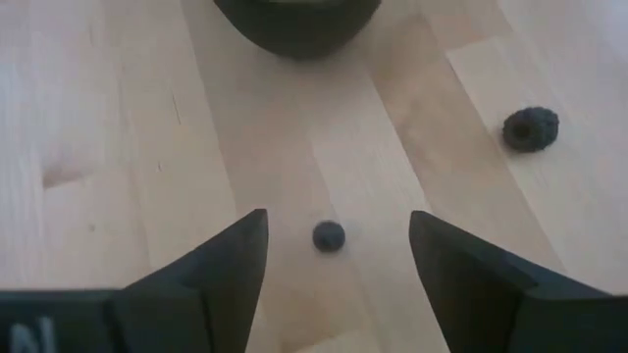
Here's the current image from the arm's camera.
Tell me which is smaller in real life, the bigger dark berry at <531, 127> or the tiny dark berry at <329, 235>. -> the tiny dark berry
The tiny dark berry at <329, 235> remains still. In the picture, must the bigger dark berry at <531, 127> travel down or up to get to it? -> down
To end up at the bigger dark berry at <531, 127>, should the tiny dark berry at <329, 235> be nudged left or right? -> right
